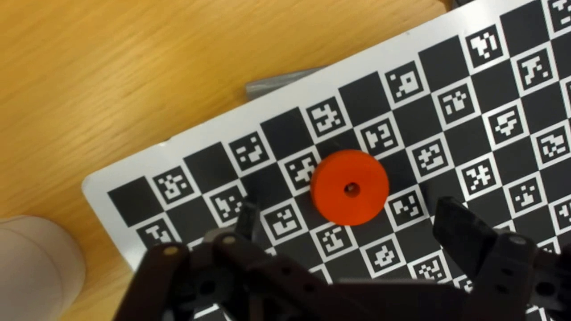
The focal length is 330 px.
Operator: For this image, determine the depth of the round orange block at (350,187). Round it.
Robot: 16 cm.
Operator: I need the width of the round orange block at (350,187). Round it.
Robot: I'd say 4 cm.
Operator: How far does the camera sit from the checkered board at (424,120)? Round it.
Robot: 16 cm or so.
